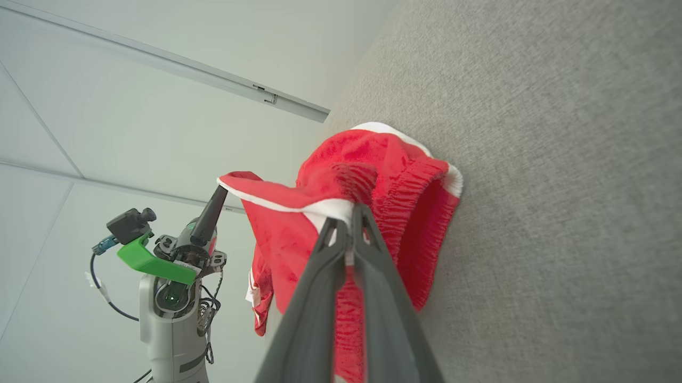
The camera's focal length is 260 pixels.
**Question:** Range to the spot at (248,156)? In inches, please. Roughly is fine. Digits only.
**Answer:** 41

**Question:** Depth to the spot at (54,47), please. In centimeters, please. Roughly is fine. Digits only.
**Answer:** 59

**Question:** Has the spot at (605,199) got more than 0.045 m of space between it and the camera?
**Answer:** Yes.

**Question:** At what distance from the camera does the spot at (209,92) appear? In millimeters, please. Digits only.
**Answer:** 754

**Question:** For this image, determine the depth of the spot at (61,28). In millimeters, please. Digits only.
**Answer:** 561

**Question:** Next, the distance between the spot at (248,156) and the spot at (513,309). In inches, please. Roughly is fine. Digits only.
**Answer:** 41

